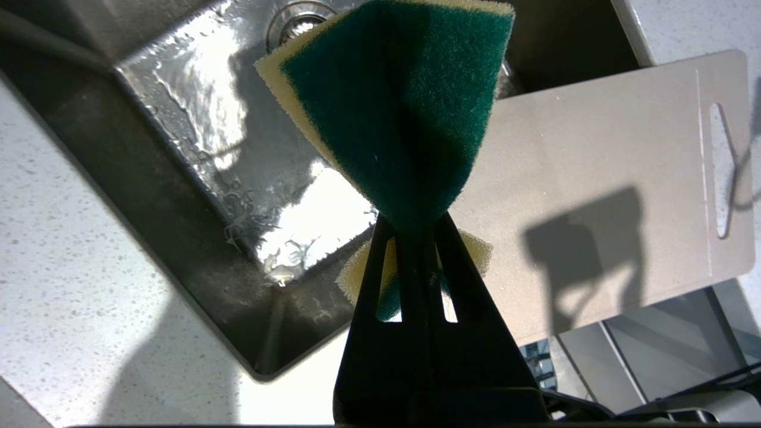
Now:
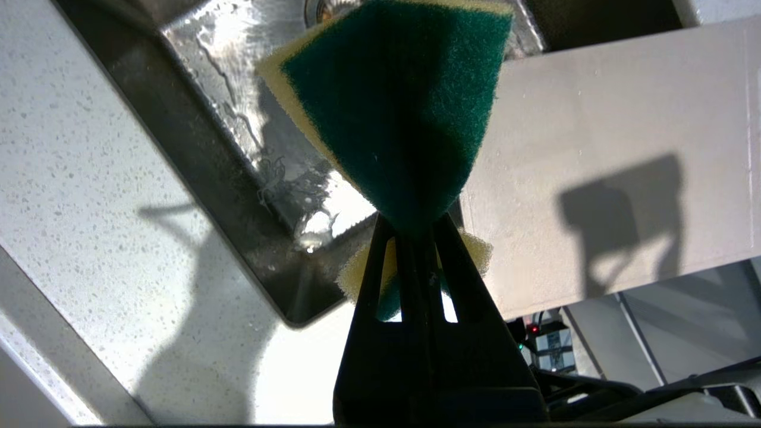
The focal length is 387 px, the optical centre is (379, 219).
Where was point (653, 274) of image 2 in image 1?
[617, 307]
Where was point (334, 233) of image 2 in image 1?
[306, 265]
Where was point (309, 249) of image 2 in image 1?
[281, 283]
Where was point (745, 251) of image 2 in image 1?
[704, 279]
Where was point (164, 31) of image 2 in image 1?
[119, 67]
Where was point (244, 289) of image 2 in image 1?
[209, 346]
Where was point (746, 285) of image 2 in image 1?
[706, 303]
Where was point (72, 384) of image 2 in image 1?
out of view
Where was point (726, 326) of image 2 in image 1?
[689, 338]
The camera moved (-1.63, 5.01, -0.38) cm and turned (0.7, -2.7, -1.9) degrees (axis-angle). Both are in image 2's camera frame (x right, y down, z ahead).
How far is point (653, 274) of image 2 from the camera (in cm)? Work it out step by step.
Same point in image 1: (617, 307)
Lens distortion: small
Corrected for the turn = (617, 307) rotated by (-0.7, 2.7, 1.9) degrees = (640, 323)
Shift in y = 323 - 274 = 49 px
Pixels from centre = 323 - 219 = 104 px
Depth = (focal length × move down - pixels from centre × move ahead) / shift = (387 × 5.01 - 104 × (-0.38)) / 49 = (1938.87 - (-39.52)) / 49 = 1978.39 / 49 = 40.4 cm
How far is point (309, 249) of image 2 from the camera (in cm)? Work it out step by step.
Same point in image 1: (281, 283)
Lens distortion: small
Corrected for the turn = (281, 283) rotated by (-0.7, 2.7, 1.9) degrees = (298, 284)
Shift in y = 284 - 249 = 35 px
Pixels from centre = 284 - 219 = 65 px
Depth = (focal length × move down - pixels from centre × move ahead) / shift = (387 × 5.01 - 65 × (-0.38)) / 35 = (1938.87 - (-24.7)) / 35 = 1963.57 / 35 = 56.1 cm
